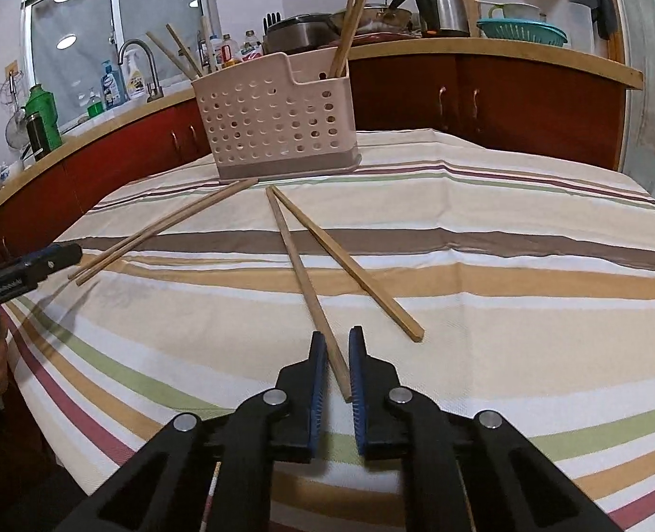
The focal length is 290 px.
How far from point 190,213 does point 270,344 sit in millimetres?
220

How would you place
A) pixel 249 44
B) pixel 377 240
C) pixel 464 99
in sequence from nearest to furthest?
pixel 377 240, pixel 464 99, pixel 249 44

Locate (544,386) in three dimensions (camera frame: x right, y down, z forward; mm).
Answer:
(91, 51, 90)

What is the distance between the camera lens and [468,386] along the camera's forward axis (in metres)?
0.10

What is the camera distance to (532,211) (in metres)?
0.19

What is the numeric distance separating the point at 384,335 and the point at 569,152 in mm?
594

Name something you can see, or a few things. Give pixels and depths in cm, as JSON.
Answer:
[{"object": "pink perforated utensil holder", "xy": [282, 123], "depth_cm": 28.6}, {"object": "wooden counter", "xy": [501, 54], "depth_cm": 38.3}]

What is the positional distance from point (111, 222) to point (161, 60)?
1.41 m

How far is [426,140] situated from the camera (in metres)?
0.42

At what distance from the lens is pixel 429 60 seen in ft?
1.67

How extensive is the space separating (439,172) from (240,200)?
0.21 meters

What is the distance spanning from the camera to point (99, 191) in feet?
2.15

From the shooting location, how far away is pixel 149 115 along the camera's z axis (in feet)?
2.24

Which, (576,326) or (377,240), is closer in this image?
(576,326)

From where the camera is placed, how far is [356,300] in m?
0.15

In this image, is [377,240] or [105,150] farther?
[105,150]

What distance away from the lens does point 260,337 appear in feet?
0.47

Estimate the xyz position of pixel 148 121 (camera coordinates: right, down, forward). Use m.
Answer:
(-0.551, -0.439, 0.687)
